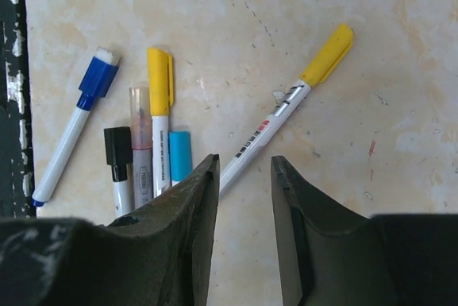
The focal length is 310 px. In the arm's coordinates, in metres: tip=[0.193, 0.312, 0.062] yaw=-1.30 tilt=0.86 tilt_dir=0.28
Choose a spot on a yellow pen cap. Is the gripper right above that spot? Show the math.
Yellow pen cap: at (339, 44)
Going straight down, the gripper lands at: (247, 149)
Gap right in the picture ~ 0.054 m
Gap up in the picture ~ 0.064 m
Picture right, in the arm's axes = (cos(yaw), sin(yaw)) = (cos(-1.30), sin(-1.30)) = (0.267, -0.964)
Picture up, in the arm's axes = (-sin(yaw), cos(yaw)) = (0.964, 0.267)
Move = gap right * picture right + gap up * picture up = 0.054 * (0.267, -0.964) + 0.064 * (0.964, 0.267) = (0.076, -0.035) m
Goal = tip + move = (0.193, 0.312) + (0.076, -0.035) = (0.269, 0.277) m
Distance to move = sqrt(0.076**2 + (-0.035)**2) = 0.084 m
Lined up (within 0.02 m)? 0.084 >= 0.02, so no
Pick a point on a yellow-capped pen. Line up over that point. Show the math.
Yellow-capped pen: at (159, 60)
Going straight down, the gripper lands at: (247, 149)
Gap right in the picture ~ -0.054 m
Gap up in the picture ~ 0.055 m
Picture right, in the arm's axes = (cos(yaw), sin(yaw)) = (cos(-1.30), sin(-1.30)) = (0.267, -0.964)
Picture up, in the arm's axes = (-sin(yaw), cos(yaw)) = (0.964, 0.267)
Move = gap right * picture right + gap up * picture up = -0.054 * (0.267, -0.964) + 0.055 * (0.964, 0.267) = (0.039, 0.067) m
Goal = tip + move = (0.193, 0.312) + (0.039, 0.067) = (0.232, 0.379) m
Distance to move = sqrt(0.039**2 + 0.067**2) = 0.078 m
Already lined up (within 0.02 m)? 0.078 >= 0.02, so no
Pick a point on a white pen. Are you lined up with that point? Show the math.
White pen: at (103, 67)
Going straight down, the gripper lands at: (247, 149)
Gap right in the picture ~ -0.089 m
Gap up in the picture ~ 0.049 m
Picture right, in the arm's axes = (cos(yaw), sin(yaw)) = (cos(-1.30), sin(-1.30)) = (0.267, -0.964)
Picture up, in the arm's axes = (-sin(yaw), cos(yaw)) = (0.964, 0.267)
Move = gap right * picture right + gap up * picture up = -0.089 * (0.267, -0.964) + 0.049 * (0.964, 0.267) = (0.023, 0.099) m
Goal = tip + move = (0.193, 0.312) + (0.023, 0.099) = (0.216, 0.411) m
Distance to move = sqrt(0.023**2 + 0.099**2) = 0.102 m
Lined up (within 0.02 m)? 0.102 >= 0.02, so no
